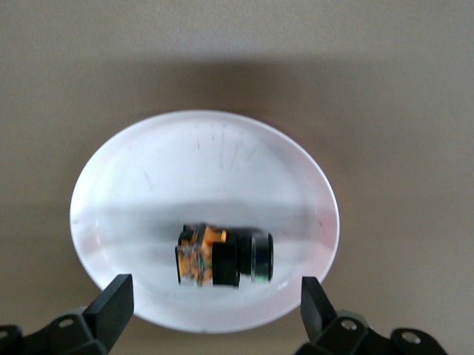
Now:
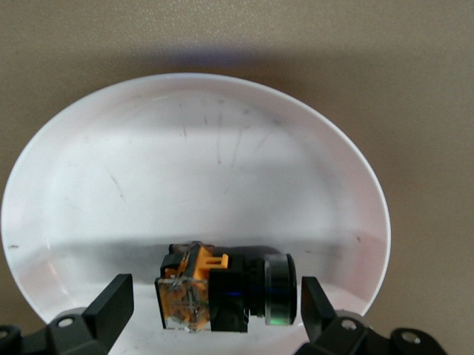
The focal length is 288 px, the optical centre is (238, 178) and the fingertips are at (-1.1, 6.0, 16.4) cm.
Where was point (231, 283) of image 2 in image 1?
[228, 252]
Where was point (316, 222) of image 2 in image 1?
[289, 209]
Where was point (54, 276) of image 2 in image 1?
[99, 244]
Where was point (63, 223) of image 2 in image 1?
[108, 207]
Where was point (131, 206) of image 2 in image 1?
[157, 196]
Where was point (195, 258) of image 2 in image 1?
[202, 234]
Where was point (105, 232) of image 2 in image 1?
[137, 213]
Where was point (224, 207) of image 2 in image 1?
[224, 197]
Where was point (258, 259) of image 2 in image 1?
[247, 236]
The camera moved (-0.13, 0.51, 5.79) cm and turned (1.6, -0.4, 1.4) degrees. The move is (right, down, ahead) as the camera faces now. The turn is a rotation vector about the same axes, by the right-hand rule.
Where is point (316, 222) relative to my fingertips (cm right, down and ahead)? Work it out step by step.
Match in image 1: (289, 209)
Lens distortion: small
Corrected for the turn = (289, 209) rotated by (-1.6, 0.4, -1.4) degrees = (292, 216)
Shift in x = 292 - 316 = -24 px
Pixels from centre = 292 - 238 = 54 px
Depth = (focal length * move right - pixels from centre * move ahead) / shift = (288 * (-0.13) - 54 * 5.79) / (-24) = (-37.44 - 312.66) / (-24) = -350.1 / (-24) = 14.6 cm
Right of the camera = (x - centre x) * depth / focal length = (316 - 238) * 14.6 / 288 = 4.0 cm
Down from the camera = (y - centre y) * depth / focal length = (222 - 178) * 14.6 / 288 = 2.2 cm
Offset = (right, down, depth) - fingertips = (4.0, 2.2, 14.6) - (-1.1, 6.0, 16.4) = (5.1, -3.8, -1.8) cm
Between the fingers? no
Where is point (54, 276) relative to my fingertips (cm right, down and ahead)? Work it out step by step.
Match in image 1: (99, 244)
Lens distortion: small
Corrected for the turn = (99, 244) rotated by (-1.6, 0.4, -1.4) degrees = (102, 256)
Shift in x = 102 - 54 = 48 px
Pixels from centre = 102 - 238 = -136 px
Depth = (focal length * move right - pixels from centre * move ahead) / shift = (288 * (-0.13) - (-136) * 5.79) / 48 = (-37.44 - (-787.44)) / 48 = 750 / 48 = 15.6 cm
Right of the camera ~ -10.1 cm
Down from the camera ~ 5.4 cm
Offset = (right, down, depth) - fingertips = (-10.1, 5.4, 15.6) - (-1.1, 6.0, 16.4) = (-9.0, -0.6, -0.8) cm
Between the fingers? no
